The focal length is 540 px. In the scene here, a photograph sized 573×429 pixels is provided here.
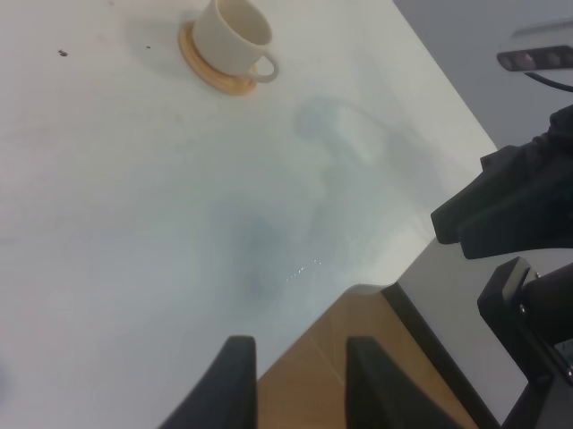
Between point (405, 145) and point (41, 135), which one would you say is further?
point (405, 145)

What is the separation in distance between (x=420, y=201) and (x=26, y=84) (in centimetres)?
37.0

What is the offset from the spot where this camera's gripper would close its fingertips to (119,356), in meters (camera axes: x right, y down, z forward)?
(-0.090, 0.040, 0.154)

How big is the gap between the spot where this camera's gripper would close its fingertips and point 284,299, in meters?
0.246

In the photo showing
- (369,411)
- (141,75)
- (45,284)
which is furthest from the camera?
(141,75)

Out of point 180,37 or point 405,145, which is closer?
point 180,37

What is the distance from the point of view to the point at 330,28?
59.4cm

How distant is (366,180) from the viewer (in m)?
0.501

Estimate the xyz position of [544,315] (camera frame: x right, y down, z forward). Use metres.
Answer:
(0.226, 0.087, 0.489)

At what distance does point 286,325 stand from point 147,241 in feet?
0.351

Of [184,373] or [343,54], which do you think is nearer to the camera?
[184,373]

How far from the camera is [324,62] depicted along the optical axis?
0.551 m

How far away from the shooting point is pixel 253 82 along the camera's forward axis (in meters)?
0.450

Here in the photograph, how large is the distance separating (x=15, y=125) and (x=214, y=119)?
0.466ft

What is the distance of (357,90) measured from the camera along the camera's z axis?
1.865 feet

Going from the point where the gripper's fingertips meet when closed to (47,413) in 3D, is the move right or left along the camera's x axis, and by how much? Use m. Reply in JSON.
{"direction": "left", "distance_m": 0.112}

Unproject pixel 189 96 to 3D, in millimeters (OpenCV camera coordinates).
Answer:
(-74, -89, 398)

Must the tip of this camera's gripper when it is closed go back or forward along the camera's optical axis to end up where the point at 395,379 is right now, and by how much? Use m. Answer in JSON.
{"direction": "back", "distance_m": 0.025}

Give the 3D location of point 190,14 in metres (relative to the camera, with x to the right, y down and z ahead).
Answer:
(-0.082, -0.164, 0.442)

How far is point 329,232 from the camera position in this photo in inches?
17.00

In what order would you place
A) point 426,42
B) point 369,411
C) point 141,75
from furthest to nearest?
point 426,42
point 141,75
point 369,411

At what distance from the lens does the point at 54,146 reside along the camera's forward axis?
308 mm

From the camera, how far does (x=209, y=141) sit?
0.390m

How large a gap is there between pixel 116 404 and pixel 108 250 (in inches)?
3.22

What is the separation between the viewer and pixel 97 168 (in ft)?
1.047

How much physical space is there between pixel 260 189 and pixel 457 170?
32.2 centimetres

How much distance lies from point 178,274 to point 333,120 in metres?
0.252
